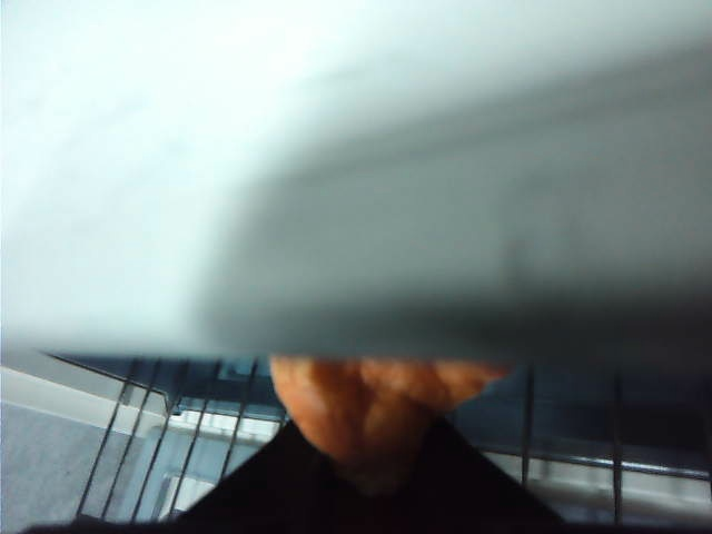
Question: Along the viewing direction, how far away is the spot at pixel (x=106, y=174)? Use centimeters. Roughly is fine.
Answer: roughly 8 centimeters

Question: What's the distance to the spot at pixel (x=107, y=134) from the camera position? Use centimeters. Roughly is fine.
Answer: roughly 8 centimeters

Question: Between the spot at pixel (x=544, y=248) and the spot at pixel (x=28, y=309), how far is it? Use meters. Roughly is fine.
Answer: roughly 0.10 meters

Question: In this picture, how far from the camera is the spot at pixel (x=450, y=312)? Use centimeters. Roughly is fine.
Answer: roughly 7 centimeters

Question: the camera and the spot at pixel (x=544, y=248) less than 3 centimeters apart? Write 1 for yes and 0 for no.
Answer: 0

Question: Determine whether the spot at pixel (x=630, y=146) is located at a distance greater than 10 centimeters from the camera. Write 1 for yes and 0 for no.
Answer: 0

